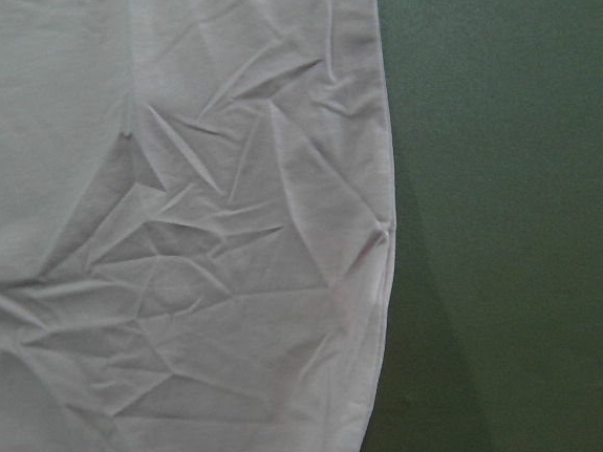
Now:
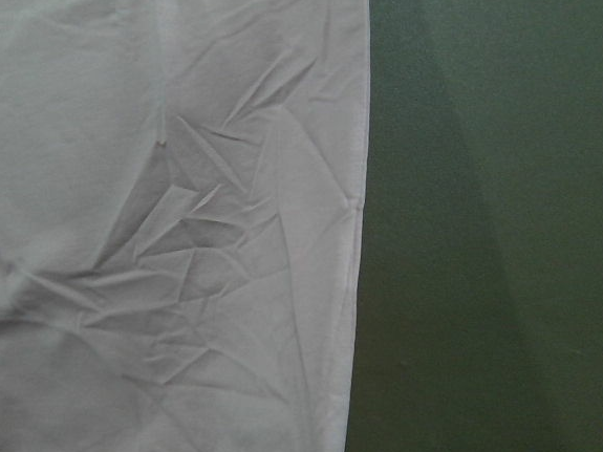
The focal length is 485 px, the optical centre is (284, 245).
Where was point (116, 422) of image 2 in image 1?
out of view
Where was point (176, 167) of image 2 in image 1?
[142, 162]
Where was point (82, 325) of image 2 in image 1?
[21, 343]
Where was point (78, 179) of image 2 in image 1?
[27, 173]
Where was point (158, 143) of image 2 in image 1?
[123, 134]
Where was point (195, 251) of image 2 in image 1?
[159, 259]
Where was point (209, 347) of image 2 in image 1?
[173, 372]
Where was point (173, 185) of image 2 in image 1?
[138, 182]
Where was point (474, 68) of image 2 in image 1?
[484, 62]
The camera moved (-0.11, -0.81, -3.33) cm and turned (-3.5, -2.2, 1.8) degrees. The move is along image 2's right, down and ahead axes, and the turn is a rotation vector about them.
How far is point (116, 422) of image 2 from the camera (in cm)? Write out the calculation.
Same point in image 1: out of view, so can't triangulate
Depth by eye ≈ 24.9 cm
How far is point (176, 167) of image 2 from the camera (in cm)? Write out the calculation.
Same point in image 1: (142, 162)
Lens distortion: small
Without the rotation = (142, 162) rotated by (3.5, 2.2, -1.8) degrees = (157, 136)
Parallax in y = 136 - 167 = -31 px
Pixels from centre = 136 - 245 = -109 px
Depth = (focal length × move down - pixels from centre × move ahead) / parallax = (485 × (-0.81) - (-109) × (-3.33)) / (-31) = (-392.85 - 362.97) / (-31) = -755.82 / (-31) = 24.4 cm
